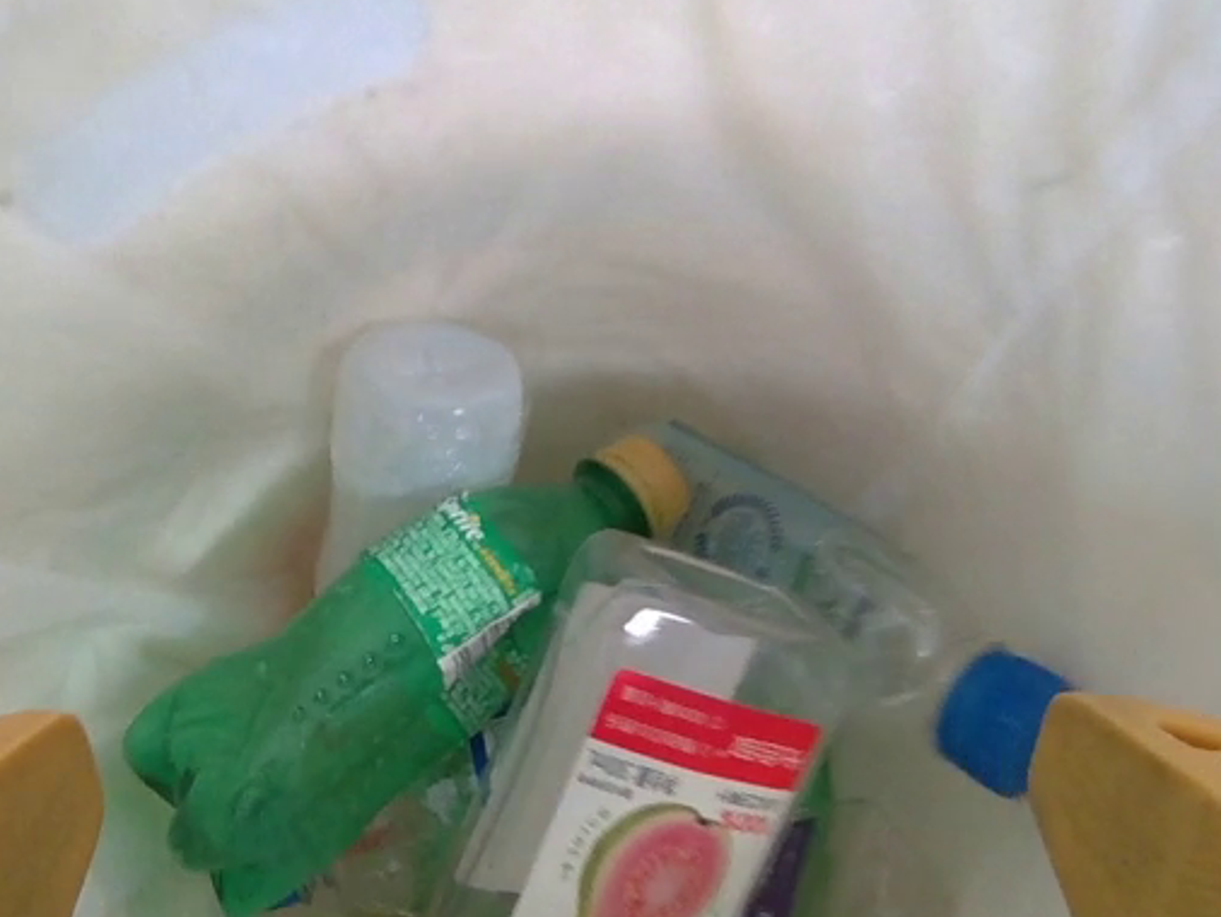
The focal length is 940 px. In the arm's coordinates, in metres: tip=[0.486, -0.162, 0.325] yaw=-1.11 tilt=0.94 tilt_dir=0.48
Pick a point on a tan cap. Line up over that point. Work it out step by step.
Tan cap: pixel (635, 474)
Going straight down, the gripper lands at: (570, 821)
Gap right in the picture ≈ 0.019 m
Gap up in the picture ≈ 0.091 m
Picture right, in the arm's axes = (cos(yaw), sin(yaw)) = (cos(-1.11), sin(-1.11)) = (0.445, -0.896)
Picture up, in the arm's axes = (-sin(yaw), cos(yaw)) = (0.896, 0.445)
Move = gap right · picture right + gap up · picture up = 0.019 · (0.445, -0.896) + 0.091 · (0.896, 0.445) = (0.090, 0.023) m
Goal = tip + move = (0.486, -0.162) + (0.090, 0.023) = (0.576, -0.139) m
Distance to move = √(0.090² + 0.023²) = 0.093 m
Lined up before moving (within 0.02 m)? 0.093 ≥ 0.02, so no
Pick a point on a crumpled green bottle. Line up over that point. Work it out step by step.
Crumpled green bottle: pixel (343, 698)
Going straight down, the gripper lands at: (570, 821)
Gap right in the picture ≈ -0.051 m
Gap up in the picture ≈ 0.025 m
Picture right, in the arm's axes = (cos(yaw), sin(yaw)) = (cos(-1.11), sin(-1.11)) = (0.445, -0.896)
Picture up, in the arm's axes = (-sin(yaw), cos(yaw)) = (0.896, 0.445)
Move = gap right · picture right + gap up · picture up = -0.051 · (0.445, -0.896) + 0.025 · (0.896, 0.445) = (0.000, 0.057) m
Goal = tip + move = (0.486, -0.162) + (0.000, 0.057) = (0.486, -0.105) m
Distance to move = √(0.000² + 0.057²) = 0.057 m
Lined up before moving (within 0.02 m)? 0.057 ≥ 0.02, so no
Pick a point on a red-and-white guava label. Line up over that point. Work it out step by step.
Red-and-white guava label: pixel (667, 804)
Going straight down, the gripper lands at: (570, 821)
Gap right in the picture ≈ 0.022 m
Gap up in the picture ≈ 0.004 m
Picture right, in the arm's axes = (cos(yaw), sin(yaw)) = (cos(-1.11), sin(-1.11)) = (0.445, -0.896)
Picture up, in the arm's axes = (-sin(yaw), cos(yaw)) = (0.896, 0.445)
Move = gap right · picture right + gap up · picture up = 0.022 · (0.445, -0.896) + 0.004 · (0.896, 0.445) = (0.013, -0.018) m
Goal = tip + move = (0.486, -0.162) + (0.013, -0.018) = (0.499, -0.180) m
Distance to move = √(0.013² + (-0.018)²) = 0.022 m
Lined up before moving (within 0.02 m)? 0.022 ≥ 0.02, so no
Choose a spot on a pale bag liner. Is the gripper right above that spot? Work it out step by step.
Pale bag liner: pixel (944, 189)
Going straight down, the gripper lands at: (570, 821)
Gap right in the picture ≈ 0.081 m
Gap up in the picture ≈ 0.117 m
Picture right, in the arm's axes = (cos(yaw), sin(yaw)) = (cos(-1.11), sin(-1.11)) = (0.445, -0.896)
Picture up, in the arm's axes = (-sin(yaw), cos(yaw)) = (0.896, 0.445)
Move = gap right · picture right + gap up · picture up = 0.081 · (0.445, -0.896) + 0.117 · (0.896, 0.445) = (0.141, -0.021) m
Goal = tip + move = (0.486, -0.162) + (0.141, -0.021) = (0.627, -0.183) m
Distance to move = √(0.141² + (-0.021)²) = 0.143 m
Lined up (within 0.02 m)? 0.143 ≥ 0.02, so no
